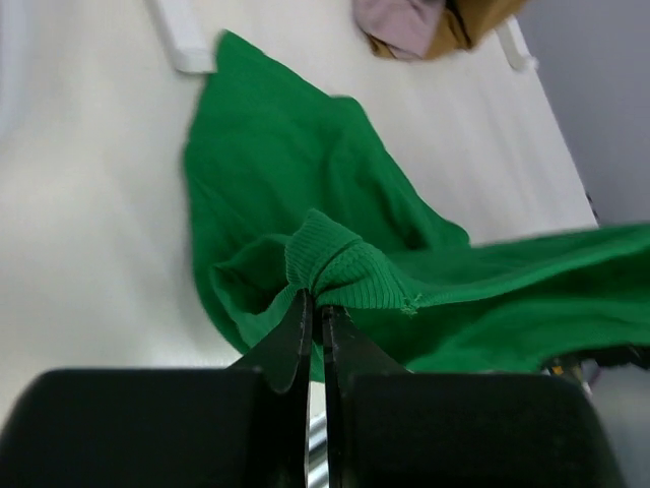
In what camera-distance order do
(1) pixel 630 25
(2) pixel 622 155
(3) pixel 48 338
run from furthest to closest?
(2) pixel 622 155, (1) pixel 630 25, (3) pixel 48 338

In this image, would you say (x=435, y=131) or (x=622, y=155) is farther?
(x=622, y=155)

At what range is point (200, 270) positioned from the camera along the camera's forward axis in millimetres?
328

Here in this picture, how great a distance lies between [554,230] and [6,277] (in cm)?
65.3

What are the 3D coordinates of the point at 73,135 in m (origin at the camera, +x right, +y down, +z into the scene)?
(-0.201, -0.089, 0.311)

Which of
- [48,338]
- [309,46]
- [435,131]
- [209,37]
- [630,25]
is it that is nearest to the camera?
[48,338]

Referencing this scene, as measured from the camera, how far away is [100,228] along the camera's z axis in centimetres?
30.8

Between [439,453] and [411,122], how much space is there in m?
0.500

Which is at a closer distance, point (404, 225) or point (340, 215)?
point (340, 215)

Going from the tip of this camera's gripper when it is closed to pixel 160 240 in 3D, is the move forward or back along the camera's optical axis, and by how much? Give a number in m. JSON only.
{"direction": "forward", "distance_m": 0.178}

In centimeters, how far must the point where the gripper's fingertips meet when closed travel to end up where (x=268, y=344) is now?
5.8

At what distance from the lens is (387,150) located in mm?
461

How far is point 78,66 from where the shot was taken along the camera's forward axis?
322 mm

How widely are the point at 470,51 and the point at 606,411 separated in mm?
548

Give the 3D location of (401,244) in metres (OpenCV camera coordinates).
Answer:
(0.081, -0.003, 0.429)

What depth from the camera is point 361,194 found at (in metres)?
0.423

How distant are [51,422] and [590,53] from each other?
837mm

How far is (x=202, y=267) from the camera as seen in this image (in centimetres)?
32.8

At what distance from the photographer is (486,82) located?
580 millimetres

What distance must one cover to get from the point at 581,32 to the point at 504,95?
0.669ft

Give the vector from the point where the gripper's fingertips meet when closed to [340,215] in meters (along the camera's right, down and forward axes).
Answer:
(0.016, -0.052, 0.250)

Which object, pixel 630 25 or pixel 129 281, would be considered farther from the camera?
pixel 630 25

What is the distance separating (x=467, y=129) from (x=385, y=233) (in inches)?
8.85

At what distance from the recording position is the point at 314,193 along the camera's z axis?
0.398 metres

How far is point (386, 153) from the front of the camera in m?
0.449

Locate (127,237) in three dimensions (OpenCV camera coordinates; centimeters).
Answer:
(-16.0, -0.8, 31.6)

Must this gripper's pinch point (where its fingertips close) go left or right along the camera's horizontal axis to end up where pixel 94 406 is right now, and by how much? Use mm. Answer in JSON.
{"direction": "left", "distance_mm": 17}
